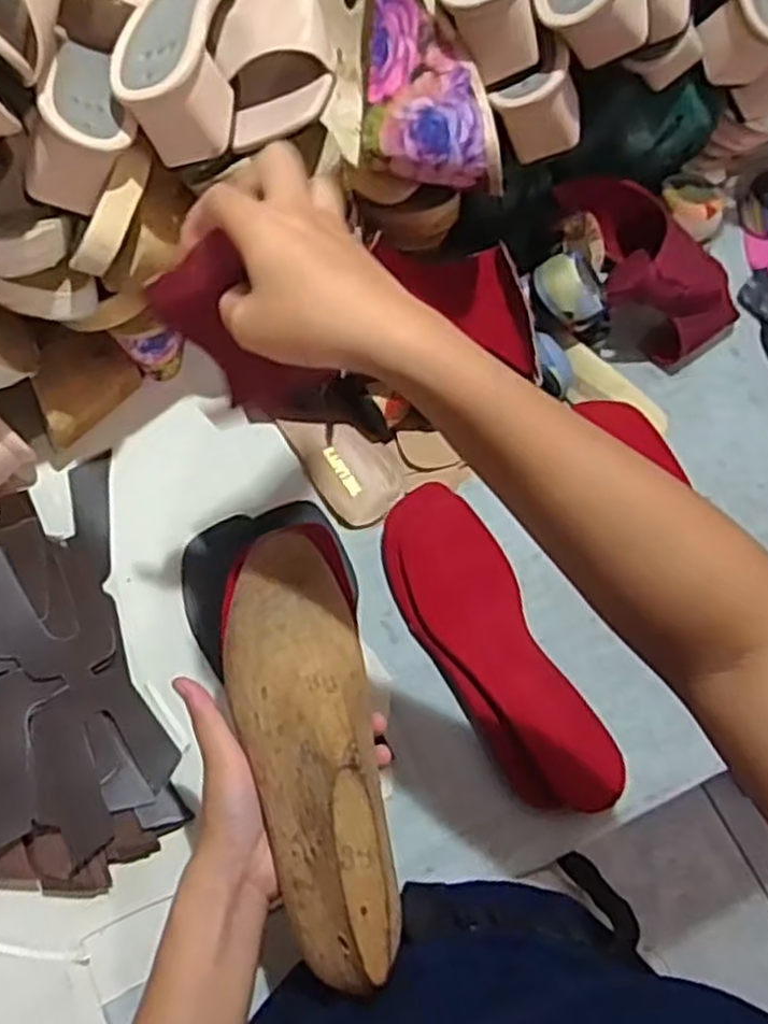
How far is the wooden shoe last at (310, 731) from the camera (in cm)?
43.0
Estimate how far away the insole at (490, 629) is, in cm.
60.0
